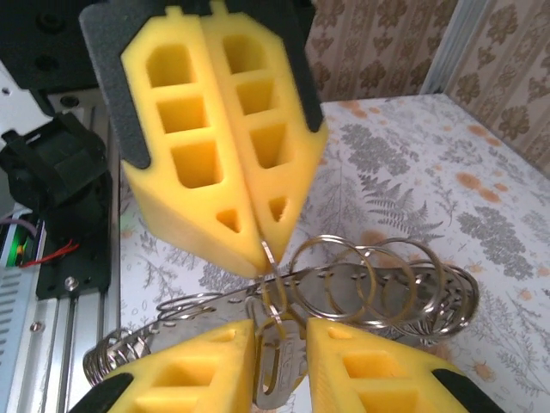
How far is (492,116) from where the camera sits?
719 mm

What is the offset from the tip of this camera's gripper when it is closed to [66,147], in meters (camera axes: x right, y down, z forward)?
(-0.208, -0.093, 0.232)

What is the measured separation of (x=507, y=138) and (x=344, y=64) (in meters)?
0.38

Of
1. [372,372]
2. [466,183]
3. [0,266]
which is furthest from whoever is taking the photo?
[466,183]

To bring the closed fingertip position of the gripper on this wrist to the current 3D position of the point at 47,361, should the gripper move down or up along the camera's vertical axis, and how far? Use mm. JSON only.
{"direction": "down", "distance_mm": 112}

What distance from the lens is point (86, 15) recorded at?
73mm

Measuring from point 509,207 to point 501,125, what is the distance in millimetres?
272

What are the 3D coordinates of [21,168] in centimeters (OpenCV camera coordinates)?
(-23.8, -3.5, 30.8)

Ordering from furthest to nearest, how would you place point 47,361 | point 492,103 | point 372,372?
point 492,103, point 47,361, point 372,372

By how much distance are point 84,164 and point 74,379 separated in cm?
20.5

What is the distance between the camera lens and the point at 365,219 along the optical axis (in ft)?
1.58

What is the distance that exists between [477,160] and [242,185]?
653 mm

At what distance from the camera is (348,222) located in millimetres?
473

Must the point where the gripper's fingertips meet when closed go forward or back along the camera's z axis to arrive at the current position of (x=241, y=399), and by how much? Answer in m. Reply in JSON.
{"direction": "back", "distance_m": 0.026}

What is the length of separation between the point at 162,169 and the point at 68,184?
0.31 metres

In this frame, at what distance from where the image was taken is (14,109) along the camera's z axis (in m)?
0.30

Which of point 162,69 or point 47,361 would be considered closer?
point 162,69

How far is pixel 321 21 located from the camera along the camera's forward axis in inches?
25.62

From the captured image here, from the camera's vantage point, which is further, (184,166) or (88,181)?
(88,181)

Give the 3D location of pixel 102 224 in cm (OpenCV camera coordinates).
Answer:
(-21.8, 2.2, 41.5)

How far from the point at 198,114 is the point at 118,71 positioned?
1.9 centimetres

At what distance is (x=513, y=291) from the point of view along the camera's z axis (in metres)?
0.42

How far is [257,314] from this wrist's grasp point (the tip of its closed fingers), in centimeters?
1.9

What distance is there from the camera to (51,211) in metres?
0.35

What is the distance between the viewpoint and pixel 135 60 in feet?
0.24

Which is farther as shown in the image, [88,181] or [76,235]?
[76,235]

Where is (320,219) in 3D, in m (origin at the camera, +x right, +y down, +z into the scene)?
(0.060, 0.019, 0.472)
